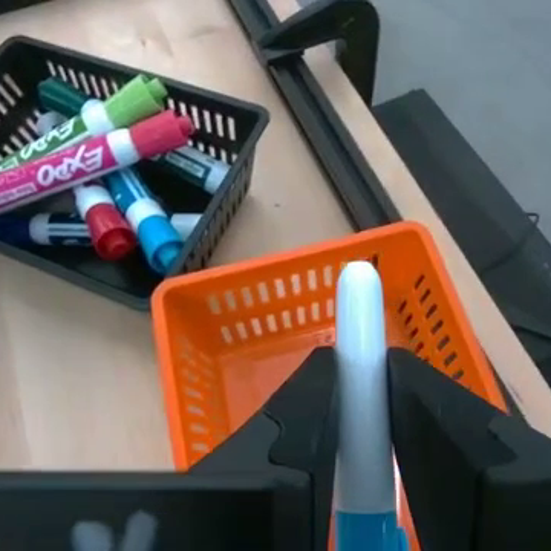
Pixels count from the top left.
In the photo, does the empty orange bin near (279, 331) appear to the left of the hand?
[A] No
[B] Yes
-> [B] Yes
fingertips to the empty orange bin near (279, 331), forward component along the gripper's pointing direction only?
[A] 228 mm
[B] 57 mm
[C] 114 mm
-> [C] 114 mm
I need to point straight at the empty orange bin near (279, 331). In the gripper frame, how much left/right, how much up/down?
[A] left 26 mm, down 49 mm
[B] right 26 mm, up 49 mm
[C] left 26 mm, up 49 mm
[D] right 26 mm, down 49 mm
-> [A] left 26 mm, down 49 mm
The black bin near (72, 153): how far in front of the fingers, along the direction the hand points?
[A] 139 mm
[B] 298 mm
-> [A] 139 mm
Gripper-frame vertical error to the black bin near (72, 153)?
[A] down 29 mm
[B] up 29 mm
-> [B] up 29 mm
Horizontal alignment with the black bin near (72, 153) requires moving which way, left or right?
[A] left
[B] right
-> [A] left
